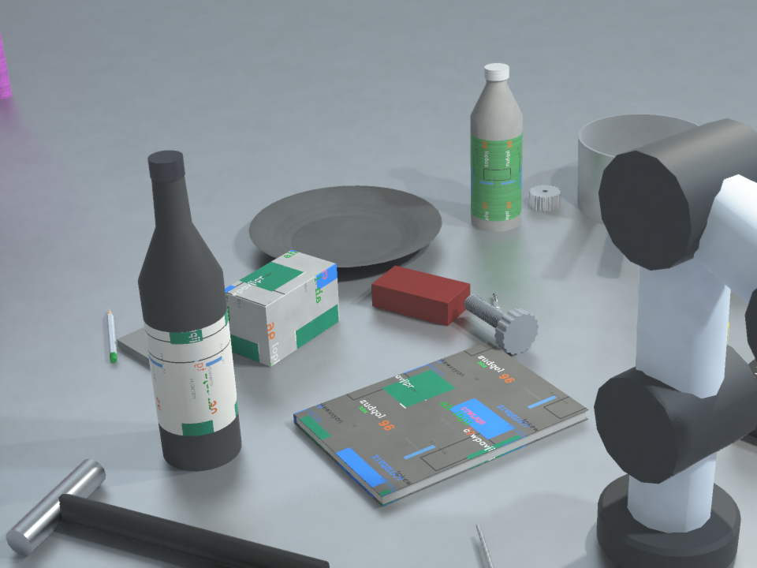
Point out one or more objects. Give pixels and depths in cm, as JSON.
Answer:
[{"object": "plate", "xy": [347, 225], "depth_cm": 163.7}, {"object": "bolt", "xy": [506, 326], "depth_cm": 131.4}]

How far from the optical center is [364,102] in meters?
2.071

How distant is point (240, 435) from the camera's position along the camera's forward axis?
1.208 metres

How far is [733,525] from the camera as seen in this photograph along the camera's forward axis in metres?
1.021

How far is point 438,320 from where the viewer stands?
4.600ft

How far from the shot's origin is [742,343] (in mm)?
1340

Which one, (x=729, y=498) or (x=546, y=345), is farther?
(x=546, y=345)

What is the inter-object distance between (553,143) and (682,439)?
986 mm

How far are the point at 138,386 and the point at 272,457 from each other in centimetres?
20.2

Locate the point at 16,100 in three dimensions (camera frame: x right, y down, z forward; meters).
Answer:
(-0.620, -0.314, 2.149)

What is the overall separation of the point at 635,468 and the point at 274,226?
748 millimetres

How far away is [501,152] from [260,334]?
423 mm

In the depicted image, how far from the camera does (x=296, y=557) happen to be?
3.351 ft

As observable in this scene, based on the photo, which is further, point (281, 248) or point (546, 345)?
point (281, 248)

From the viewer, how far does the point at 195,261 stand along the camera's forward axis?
1093mm

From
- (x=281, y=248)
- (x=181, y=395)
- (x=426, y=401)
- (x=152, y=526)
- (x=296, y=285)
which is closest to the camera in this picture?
(x=152, y=526)

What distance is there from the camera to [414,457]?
116.0 cm

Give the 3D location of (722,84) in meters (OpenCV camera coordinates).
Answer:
(0.570, -0.330, 2.076)
